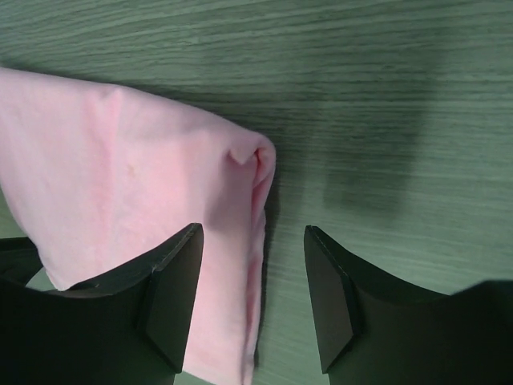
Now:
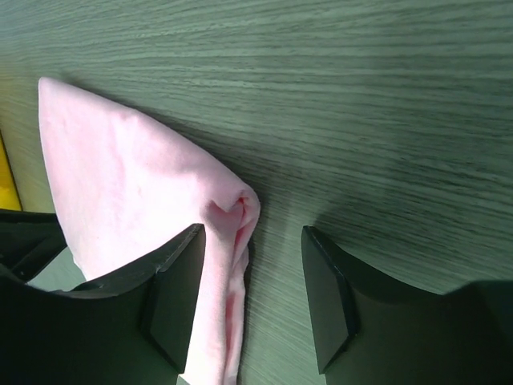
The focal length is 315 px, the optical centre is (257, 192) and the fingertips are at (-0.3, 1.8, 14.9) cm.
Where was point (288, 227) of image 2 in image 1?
[308, 175]
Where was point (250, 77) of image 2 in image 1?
[260, 25]
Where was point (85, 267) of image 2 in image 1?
[59, 276]
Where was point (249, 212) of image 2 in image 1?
[266, 163]
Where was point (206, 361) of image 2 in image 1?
[227, 338]
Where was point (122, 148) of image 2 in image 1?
[103, 129]
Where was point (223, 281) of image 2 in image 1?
[244, 243]
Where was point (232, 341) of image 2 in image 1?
[252, 313]
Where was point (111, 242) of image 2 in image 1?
[94, 240]
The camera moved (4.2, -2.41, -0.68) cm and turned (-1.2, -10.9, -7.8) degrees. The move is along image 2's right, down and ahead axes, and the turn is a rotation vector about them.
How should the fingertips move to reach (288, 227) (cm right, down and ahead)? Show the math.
Match in image 1: (308, 175)
Lens distortion: small
With the camera's turn undone = (308, 175) rotated by (1.2, 10.9, 7.8) degrees = (375, 179)
Shift in x = 375 - 288 = 87 px
Pixels from centre = 375 - 257 = 118 px
Depth = (focal length * move right - pixels from centre * move ahead) / shift = (315 * 4.2 - 118 * (-0.68)) / 87 = (1323 - (-80.24)) / 87 = 1403.24 / 87 = 16.1 cm
Right of the camera = (x - centre x) * depth / focal length = (288 - 257) * 16.1 / 315 = 1.6 cm
Down from the camera = (y - centre y) * depth / focal length = (227 - 192) * 16.1 / 315 = 1.8 cm
Offset = (right, down, depth) - fingertips = (1.6, 1.8, 16.1) - (-0.3, 1.8, 14.9) = (1.9, 0.0, 1.2) cm
If I closed now, would that point be between the fingertips? maybe
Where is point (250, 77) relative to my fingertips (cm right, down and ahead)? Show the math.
Match in image 1: (260, 25)
Lens distortion: small
With the camera's turn undone = (260, 25) rotated by (1.2, 10.9, 7.8) degrees = (345, 18)
Shift in x = 345 - 250 = 95 px
Pixels from centre = 345 - 257 = 88 px
Depth = (focal length * move right - pixels from centre * move ahead) / shift = (315 * 4.2 - 88 * (-0.68)) / 95 = (1323 - (-59.84)) / 95 = 1382.84 / 95 = 14.6 cm
Right of the camera = (x - centre x) * depth / focal length = (250 - 257) * 14.6 / 315 = -0.3 cm
Down from the camera = (y - centre y) * depth / focal length = (77 - 192) * 14.6 / 315 = -5.3 cm
Offset = (right, down, depth) - fingertips = (-0.3, -5.3, 14.6) - (-0.3, 1.8, 14.9) = (0.0, -7.1, -0.3) cm
If I closed now, would that point be between the fingertips? no
